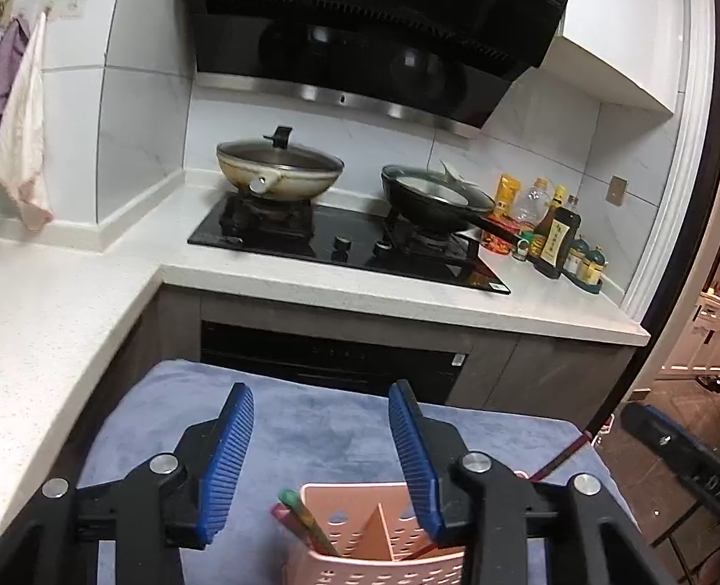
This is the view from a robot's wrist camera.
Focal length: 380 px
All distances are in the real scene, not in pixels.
Distance, pixel <65, 313> to pixel <22, 461>? Approximately 271 mm.
Distance, pixel <474, 123> to pixel <315, 428>? Approximately 1026 mm.
Distance, pixel <456, 416> to pixel <145, 245>? Approximately 660 mm.
How far does pixel <529, 57> lie from the point of view of this shot? Approximately 770 mm.
Which one is farther, camera-wise: pixel <315, 428> or pixel <456, 416>? Pixel <456, 416>.
Which of these is closer to the viewer: pixel <145, 245> or pixel <474, 123>? Pixel <145, 245>.
